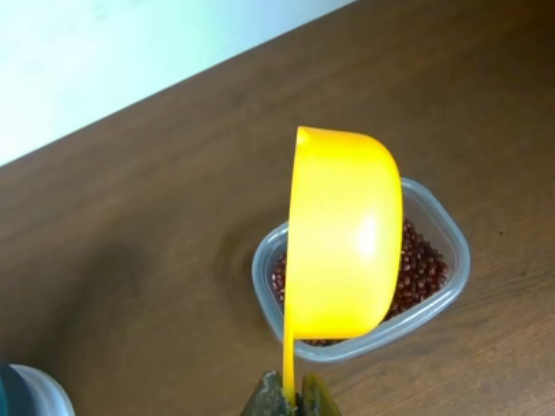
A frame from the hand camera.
(1) Looking down the gripper's axis, how far ahead of the tips is the bowl at (427, 214), in m?
Solution: 0.265m
(2) lateral offset of the bowl at (427, 214) from the gripper fingers, in m?
Solution: Right 0.104m
(3) gripper pushed 0.009m where it points... still short of the yellow scoop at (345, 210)? Write 1 for yes and 0 for no.
Solution: 1
(4) The gripper should point straight at the yellow scoop. How far must it move in each in-plane direction, in m?
Solution: Right 0.011m / up 0.034m
